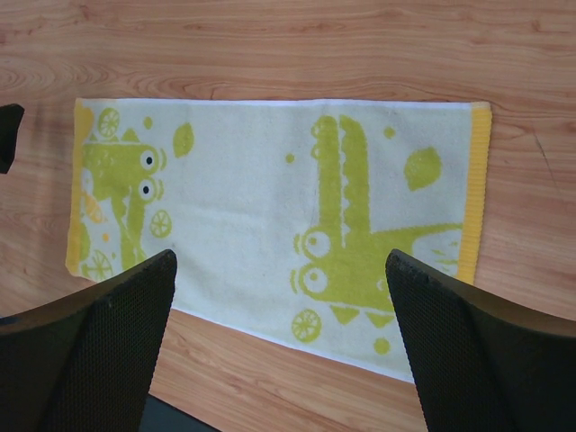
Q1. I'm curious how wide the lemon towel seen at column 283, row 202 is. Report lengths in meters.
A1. Probably around 0.242 m.

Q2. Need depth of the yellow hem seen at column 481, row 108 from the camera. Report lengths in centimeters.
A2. About 27.6 cm.

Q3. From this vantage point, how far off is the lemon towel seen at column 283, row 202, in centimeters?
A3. It's about 34.9 cm away.

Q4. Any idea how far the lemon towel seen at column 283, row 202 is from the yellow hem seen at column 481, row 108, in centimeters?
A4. That's roughly 19.0 cm.

